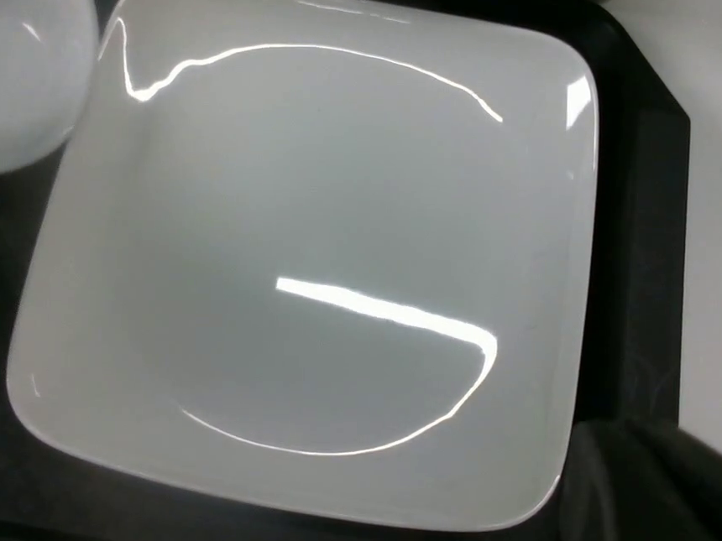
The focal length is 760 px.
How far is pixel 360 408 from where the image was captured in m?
0.331

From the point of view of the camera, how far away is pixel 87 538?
304 millimetres

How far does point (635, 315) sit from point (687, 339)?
4.3 cm

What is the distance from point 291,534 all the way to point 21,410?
4.86 inches

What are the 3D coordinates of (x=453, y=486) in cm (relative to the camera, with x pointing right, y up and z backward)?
(3.9, -9.2, -32.4)

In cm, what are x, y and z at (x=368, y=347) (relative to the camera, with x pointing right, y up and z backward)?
(0.3, -3.5, -33.9)

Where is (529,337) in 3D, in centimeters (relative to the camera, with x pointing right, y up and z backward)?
(7.7, -3.1, -34.8)

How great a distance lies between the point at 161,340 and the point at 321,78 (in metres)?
0.149

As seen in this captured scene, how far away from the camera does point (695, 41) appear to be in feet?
1.357

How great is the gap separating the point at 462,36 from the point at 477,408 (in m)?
0.184

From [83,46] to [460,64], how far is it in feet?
0.594

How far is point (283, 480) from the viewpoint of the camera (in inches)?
12.51

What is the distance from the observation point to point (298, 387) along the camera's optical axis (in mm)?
331

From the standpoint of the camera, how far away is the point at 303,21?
14.93 inches

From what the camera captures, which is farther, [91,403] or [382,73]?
[382,73]

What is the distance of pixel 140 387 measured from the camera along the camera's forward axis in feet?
1.060

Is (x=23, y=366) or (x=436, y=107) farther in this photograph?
(x=436, y=107)

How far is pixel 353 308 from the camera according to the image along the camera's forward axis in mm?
344

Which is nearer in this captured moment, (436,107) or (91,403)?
(91,403)

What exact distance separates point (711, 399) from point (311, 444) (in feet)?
0.609

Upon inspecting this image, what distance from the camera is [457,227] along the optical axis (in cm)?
36.1
